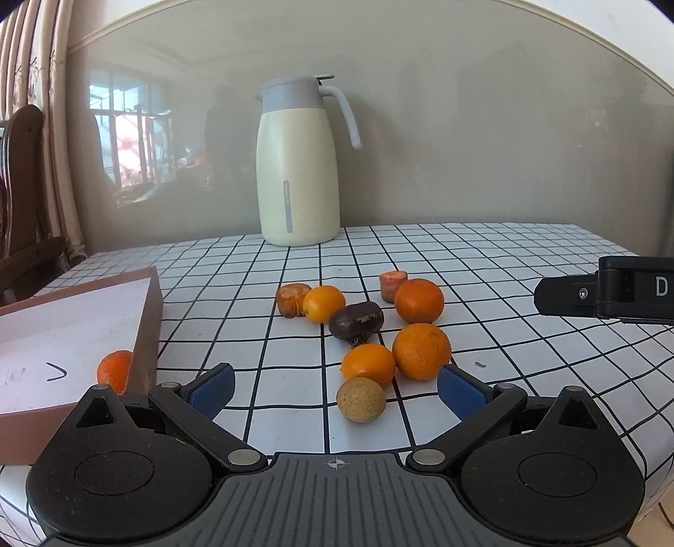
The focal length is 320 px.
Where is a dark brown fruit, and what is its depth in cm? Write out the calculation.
Position in the image: (356, 322)
Opposite edges: (335, 337), (380, 307)
Size in the image = sqrt((380 - 335)**2 + (337 - 307)**2) = 54 px
Physical size ~ 4.1 cm
Depth = focal length * physical size / size in the image = 320 * 4.1 / 54 = 24.3 cm
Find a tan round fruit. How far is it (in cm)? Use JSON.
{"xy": [362, 400], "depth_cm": 16.4}
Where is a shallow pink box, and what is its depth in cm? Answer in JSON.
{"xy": [148, 333], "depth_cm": 21.3}
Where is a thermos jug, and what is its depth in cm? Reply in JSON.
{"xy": [298, 168], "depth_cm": 43.4}
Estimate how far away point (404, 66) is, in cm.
48.3
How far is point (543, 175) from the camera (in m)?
0.57
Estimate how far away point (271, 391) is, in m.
0.20
